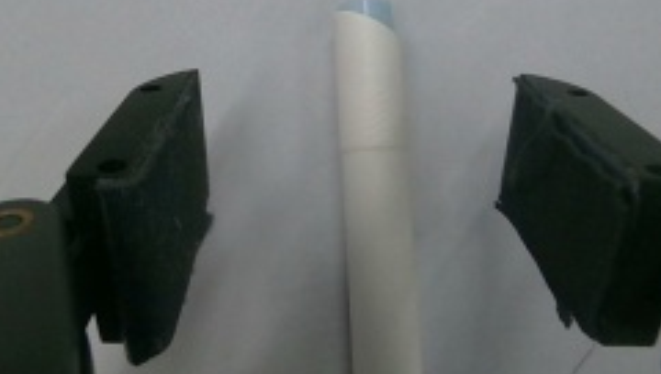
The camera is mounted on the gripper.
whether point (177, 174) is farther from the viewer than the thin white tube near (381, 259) no
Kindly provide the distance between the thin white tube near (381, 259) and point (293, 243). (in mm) approx. 19 mm
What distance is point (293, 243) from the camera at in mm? approx. 118 mm
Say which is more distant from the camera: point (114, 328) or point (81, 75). point (81, 75)
